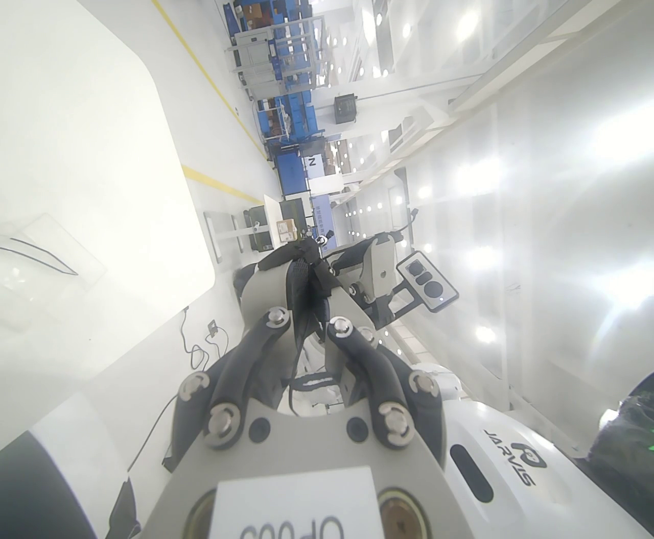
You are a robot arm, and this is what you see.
### Does point (x=345, y=78) or point (x=55, y=254) sit farther from the camera?
Point (x=345, y=78).

### Does point (x=448, y=51) or point (x=388, y=47) sit farther from the camera?
Point (x=388, y=47).

### Does point (x=45, y=140) or point (x=124, y=194) sit farther from the camera?
Point (x=124, y=194).

### How far into the scene is point (x=482, y=63), counting from the camera (feet)?
Around 13.3 ft.

### Point (x=45, y=140) to point (x=345, y=78), how far (feet)?
Around 22.6 ft.

### Give the 3D distance separating point (x=448, y=51) and point (x=124, y=194). Report lengths in feet.
Around 20.6 ft.

